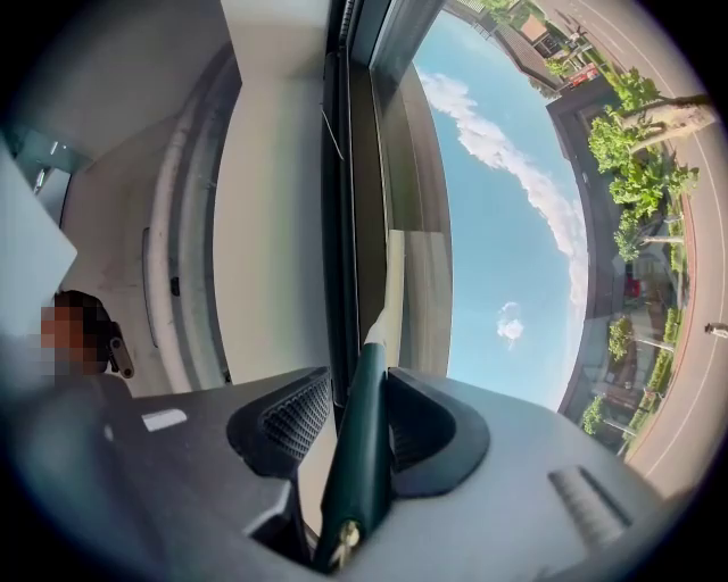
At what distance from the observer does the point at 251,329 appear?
0.322 meters

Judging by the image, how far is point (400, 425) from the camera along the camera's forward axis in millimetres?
74

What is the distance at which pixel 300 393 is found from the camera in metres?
0.071

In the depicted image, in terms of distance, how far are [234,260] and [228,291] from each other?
0.066 metres

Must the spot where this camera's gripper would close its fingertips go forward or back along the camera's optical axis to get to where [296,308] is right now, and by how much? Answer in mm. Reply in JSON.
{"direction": "forward", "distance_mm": 233}

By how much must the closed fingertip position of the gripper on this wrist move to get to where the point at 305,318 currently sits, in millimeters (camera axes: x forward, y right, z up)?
(238, -111, -12)

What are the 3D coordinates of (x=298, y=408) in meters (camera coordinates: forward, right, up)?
(0.069, -0.030, -0.058)

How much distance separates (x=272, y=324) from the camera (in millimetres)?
331

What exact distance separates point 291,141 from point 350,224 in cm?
29.6

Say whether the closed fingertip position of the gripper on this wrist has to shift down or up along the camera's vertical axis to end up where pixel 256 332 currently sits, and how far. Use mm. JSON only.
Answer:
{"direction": "down", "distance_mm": 42}

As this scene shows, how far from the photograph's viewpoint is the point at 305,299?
1.120 ft

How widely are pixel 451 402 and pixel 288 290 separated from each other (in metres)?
0.336

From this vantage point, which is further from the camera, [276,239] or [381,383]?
[276,239]

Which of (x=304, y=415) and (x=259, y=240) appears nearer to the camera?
(x=304, y=415)

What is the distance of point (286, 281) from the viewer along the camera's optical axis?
0.331 m

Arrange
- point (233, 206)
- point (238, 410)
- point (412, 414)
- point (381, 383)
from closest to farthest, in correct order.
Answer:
point (238, 410) < point (412, 414) < point (381, 383) < point (233, 206)

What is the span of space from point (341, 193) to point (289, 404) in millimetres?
241

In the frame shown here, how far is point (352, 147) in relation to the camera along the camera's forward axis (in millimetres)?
214

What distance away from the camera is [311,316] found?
0.346 meters

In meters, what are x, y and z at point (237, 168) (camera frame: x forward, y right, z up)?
(0.287, -0.278, 0.263)

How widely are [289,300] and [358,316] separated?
0.168 metres

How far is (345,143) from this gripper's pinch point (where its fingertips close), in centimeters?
28.1

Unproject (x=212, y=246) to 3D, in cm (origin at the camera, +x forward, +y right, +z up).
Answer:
(29.1, -31.7, 8.7)

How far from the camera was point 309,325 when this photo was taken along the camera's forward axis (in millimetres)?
347

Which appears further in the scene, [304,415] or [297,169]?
[297,169]

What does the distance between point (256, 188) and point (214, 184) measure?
108 mm

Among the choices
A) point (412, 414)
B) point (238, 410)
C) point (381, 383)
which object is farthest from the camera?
point (381, 383)
